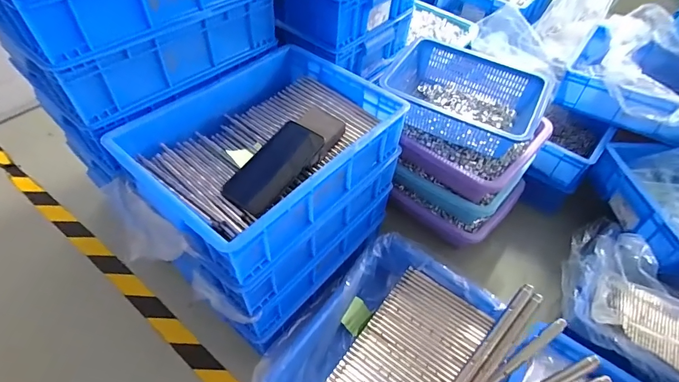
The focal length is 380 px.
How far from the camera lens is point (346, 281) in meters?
0.763

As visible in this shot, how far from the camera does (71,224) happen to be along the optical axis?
0.982 m

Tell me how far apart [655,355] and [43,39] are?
3.589ft

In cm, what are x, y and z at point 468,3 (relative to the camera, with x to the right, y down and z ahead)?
(43.3, -63.1, 126.3)

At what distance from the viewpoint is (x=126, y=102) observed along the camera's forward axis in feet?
1.996

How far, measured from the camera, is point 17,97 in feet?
4.043

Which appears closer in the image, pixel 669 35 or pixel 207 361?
pixel 207 361

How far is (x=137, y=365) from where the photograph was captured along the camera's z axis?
78.0cm

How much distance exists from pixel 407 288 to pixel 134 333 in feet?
1.969

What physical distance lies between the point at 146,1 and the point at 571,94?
99.1cm

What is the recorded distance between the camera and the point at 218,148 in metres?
0.618

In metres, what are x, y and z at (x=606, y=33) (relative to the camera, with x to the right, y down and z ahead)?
(0.751, -0.444, 1.057)

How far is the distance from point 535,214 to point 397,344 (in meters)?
0.697

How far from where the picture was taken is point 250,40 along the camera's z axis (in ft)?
2.427

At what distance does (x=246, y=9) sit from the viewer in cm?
68.6

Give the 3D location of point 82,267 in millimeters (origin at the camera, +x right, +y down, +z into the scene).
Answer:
(-624, 185, 914)

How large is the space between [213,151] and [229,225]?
0.153m

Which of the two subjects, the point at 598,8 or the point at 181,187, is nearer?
the point at 181,187

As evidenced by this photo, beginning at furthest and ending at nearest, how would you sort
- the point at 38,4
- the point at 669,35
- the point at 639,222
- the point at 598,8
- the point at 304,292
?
the point at 598,8
the point at 669,35
the point at 639,222
the point at 304,292
the point at 38,4

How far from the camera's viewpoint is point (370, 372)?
0.693 meters

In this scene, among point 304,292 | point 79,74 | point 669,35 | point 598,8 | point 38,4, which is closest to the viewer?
point 38,4

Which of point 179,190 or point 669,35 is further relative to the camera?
point 669,35

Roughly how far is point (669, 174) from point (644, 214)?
0.517 feet
